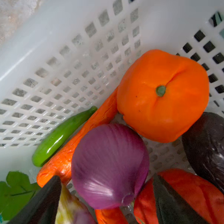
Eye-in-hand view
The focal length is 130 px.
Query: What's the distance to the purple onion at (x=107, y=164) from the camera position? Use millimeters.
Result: Its depth is about 95 millimeters.
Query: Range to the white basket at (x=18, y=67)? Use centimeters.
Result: I'd say 7.3 centimeters.
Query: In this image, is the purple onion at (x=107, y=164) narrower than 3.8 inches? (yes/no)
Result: yes
